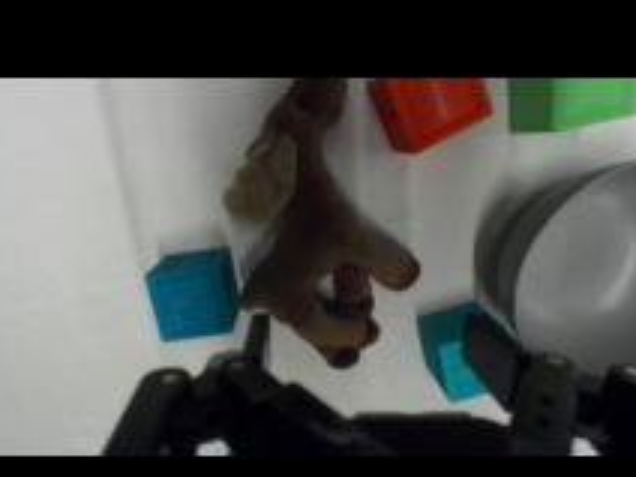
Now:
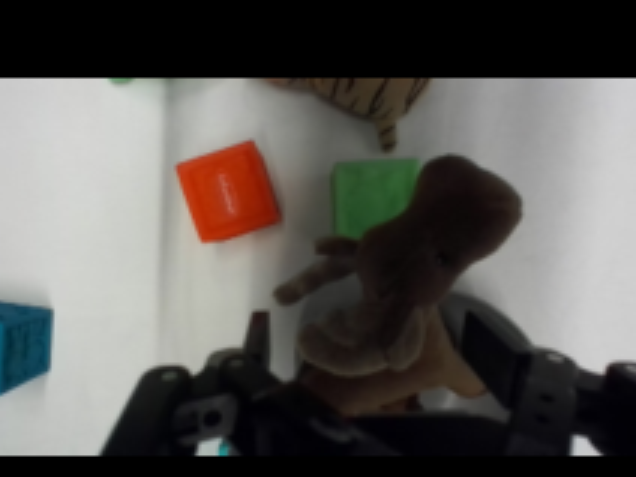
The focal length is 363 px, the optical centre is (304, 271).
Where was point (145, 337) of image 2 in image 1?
hidden
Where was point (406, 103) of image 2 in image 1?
out of view
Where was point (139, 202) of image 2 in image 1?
hidden
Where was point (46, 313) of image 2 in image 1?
[229, 254]
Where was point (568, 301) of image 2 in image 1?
out of view
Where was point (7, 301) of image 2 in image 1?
[185, 250]
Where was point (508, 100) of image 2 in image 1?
out of view
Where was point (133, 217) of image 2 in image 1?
hidden
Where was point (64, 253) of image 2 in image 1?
hidden
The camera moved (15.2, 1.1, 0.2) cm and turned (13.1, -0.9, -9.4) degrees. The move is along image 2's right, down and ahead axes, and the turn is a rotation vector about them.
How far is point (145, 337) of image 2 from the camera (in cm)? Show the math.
Same point in image 1: hidden, so can't triangulate
Depth by eye ~ 30.6 cm
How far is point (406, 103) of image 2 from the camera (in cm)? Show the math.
Same point in image 1: out of view, so can't triangulate
Depth by eye ~ 24.8 cm
